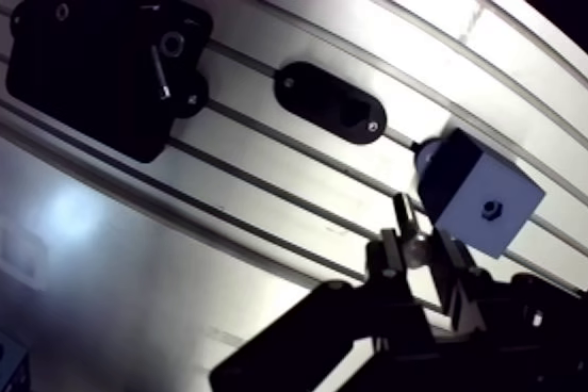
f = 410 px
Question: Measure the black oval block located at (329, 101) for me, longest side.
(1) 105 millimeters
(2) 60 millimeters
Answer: 1

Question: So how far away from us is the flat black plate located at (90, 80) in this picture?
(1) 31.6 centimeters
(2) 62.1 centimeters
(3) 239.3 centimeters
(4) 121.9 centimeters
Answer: 1

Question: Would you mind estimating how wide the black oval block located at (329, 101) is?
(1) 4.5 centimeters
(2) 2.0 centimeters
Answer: 1

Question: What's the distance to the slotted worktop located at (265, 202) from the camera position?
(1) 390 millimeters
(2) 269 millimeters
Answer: 1

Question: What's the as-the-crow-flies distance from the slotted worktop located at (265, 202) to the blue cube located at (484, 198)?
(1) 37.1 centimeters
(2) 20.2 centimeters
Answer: 2

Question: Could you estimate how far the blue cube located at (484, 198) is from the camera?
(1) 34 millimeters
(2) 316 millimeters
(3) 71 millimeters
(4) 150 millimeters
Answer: 2

